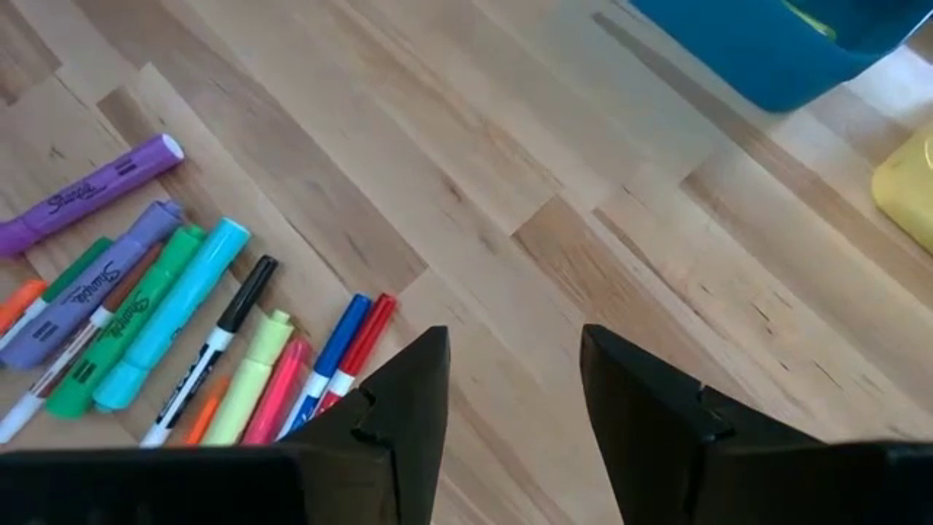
[request] To list the yellow marker at pixel [273, 334] ahead of the purple marker at pixel [37, 341] when naming things across the image from one edge to the other, which edge, left or right, do you begin at?
[reply] Right.
[request] Mirror the photo across its vertical centre line. From the yellow marker at pixel [273, 334], which way is the purple marker at pixel [37, 341] now, right or left?
[reply] Right.
[request] Where should a robot be, left or right of the blue bin at pixel [782, 63], to push it away from the side edge of the picture it's nearest?
[reply] Right.
[request] Suppose the blue bin at pixel [782, 63] gets flicked horizontally so it crosses the whole picture before leaving. Does it go left or right?
[reply] Left.
